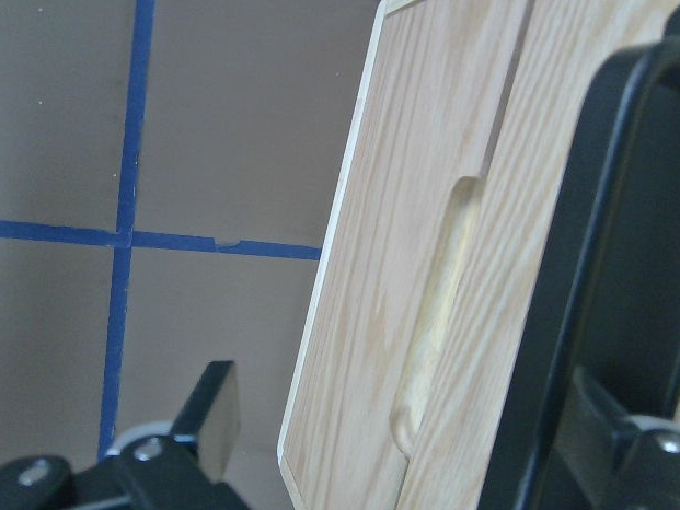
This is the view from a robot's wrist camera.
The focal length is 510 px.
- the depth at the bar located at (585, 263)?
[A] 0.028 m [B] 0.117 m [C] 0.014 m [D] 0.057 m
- B
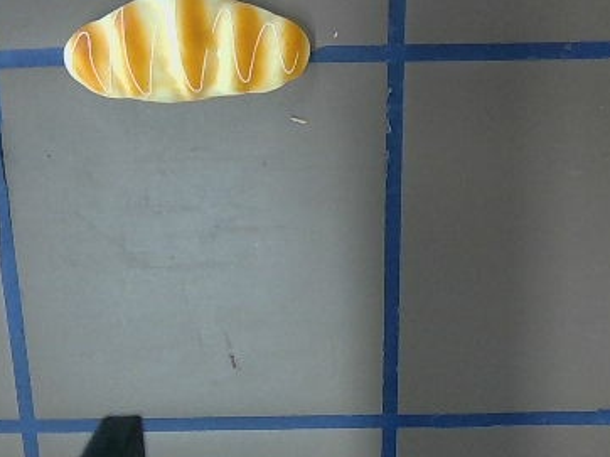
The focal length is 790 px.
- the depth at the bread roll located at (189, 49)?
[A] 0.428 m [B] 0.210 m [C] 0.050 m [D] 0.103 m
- A
